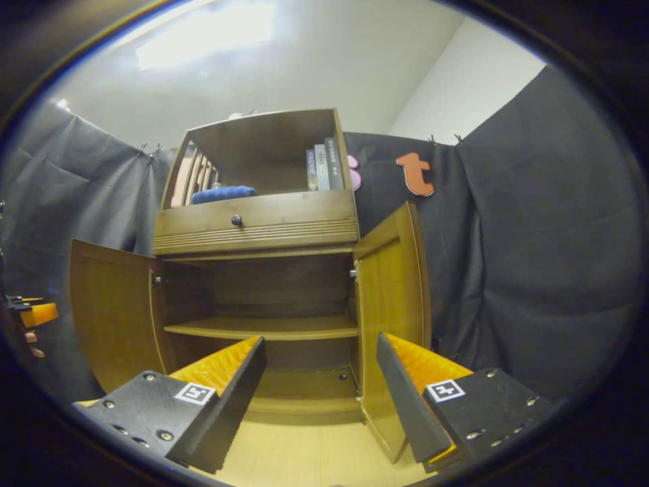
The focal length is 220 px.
The surface at (x=317, y=87) appears at a camera distance of 64 in.
The estimated distance from the bare shelf at pixel (x=265, y=328) to the blue cloth at pixel (x=223, y=195) is 17 in.
The camera sees the bare shelf at pixel (x=265, y=328) at a depth of 21 in.
Looking at the blue cloth at pixel (x=223, y=195) and the surface at (x=301, y=268), what sits nearer the lens is the blue cloth at pixel (x=223, y=195).
